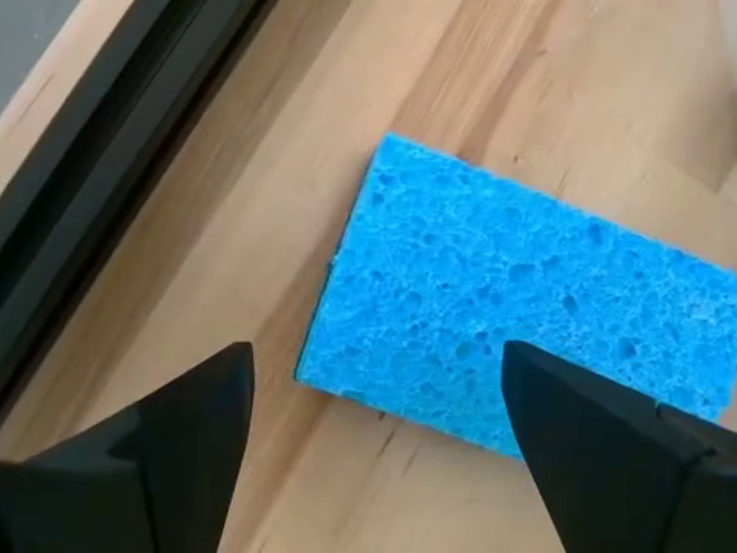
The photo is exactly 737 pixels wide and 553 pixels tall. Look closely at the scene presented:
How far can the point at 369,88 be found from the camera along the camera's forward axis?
130mm

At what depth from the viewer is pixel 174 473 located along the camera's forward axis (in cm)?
6.5

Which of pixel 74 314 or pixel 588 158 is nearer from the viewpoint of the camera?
pixel 74 314

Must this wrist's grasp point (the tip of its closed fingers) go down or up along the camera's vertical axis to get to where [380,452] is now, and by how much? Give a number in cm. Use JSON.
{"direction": "down", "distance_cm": 2.5}

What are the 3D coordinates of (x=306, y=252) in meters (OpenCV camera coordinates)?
(-0.016, -0.006, 0.125)

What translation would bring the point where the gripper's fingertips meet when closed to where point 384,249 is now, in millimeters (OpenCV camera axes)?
(0, -26, 4)

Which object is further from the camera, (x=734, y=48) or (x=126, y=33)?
(x=734, y=48)

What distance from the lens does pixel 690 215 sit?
0.143m

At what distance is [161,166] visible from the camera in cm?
11.9

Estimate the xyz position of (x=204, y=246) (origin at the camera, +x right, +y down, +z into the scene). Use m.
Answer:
(-0.041, -0.007, 0.121)

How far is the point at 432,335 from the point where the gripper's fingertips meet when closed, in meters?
0.014

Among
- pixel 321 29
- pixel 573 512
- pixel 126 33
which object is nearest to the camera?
pixel 573 512

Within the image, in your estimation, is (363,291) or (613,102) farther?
(613,102)

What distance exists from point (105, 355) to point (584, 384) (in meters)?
0.105

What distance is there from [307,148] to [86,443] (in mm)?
87

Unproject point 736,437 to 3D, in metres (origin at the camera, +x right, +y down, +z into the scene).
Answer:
(0.048, 0.021, 0.067)

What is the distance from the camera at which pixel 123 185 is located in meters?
0.107

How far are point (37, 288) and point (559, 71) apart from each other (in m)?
0.141

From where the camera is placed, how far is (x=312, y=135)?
0.127 metres

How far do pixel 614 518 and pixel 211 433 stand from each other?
2.41 inches

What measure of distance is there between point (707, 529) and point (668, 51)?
0.134 meters

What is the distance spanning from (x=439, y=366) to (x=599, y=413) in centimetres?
4.5

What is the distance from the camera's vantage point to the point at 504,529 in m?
0.130

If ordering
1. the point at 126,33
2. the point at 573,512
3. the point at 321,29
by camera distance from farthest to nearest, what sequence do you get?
the point at 321,29 > the point at 126,33 > the point at 573,512

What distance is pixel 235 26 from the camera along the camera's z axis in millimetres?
117

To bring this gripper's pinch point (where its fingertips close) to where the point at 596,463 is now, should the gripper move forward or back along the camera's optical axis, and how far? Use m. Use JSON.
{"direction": "back", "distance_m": 0.034}

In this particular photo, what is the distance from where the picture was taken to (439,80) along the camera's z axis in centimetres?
13.3
